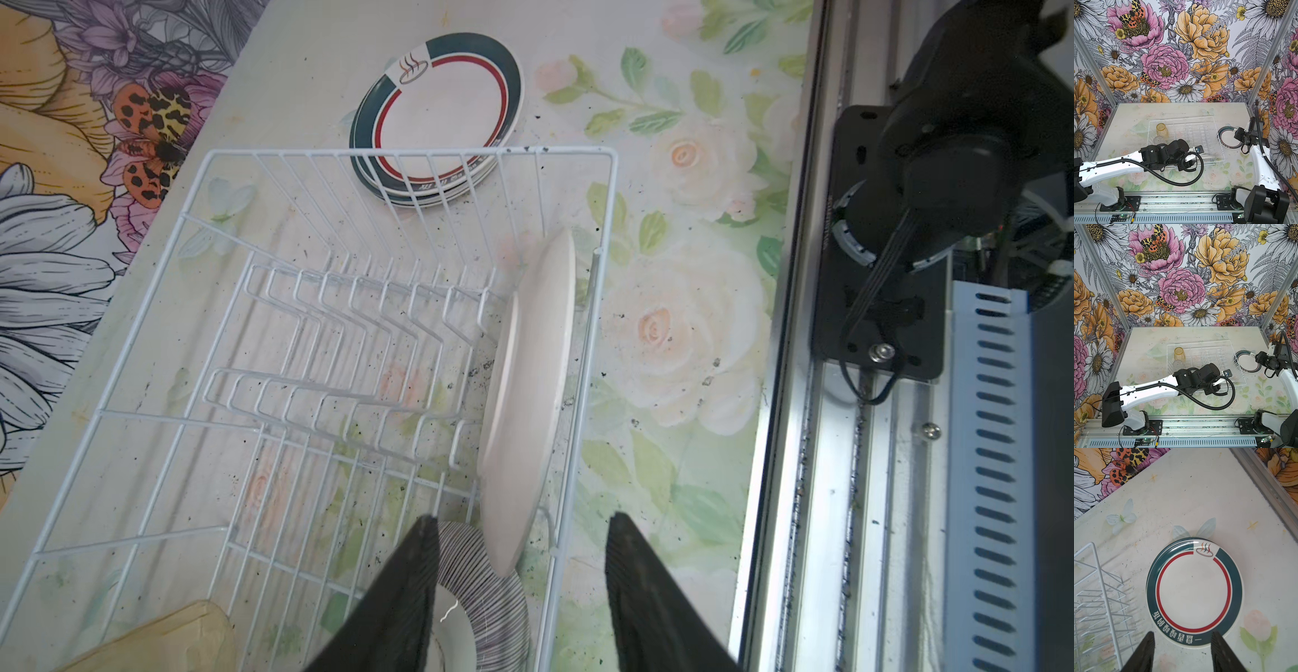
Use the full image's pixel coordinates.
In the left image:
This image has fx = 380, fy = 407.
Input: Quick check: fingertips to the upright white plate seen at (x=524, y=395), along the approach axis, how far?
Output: That'd be 61 millimeters.
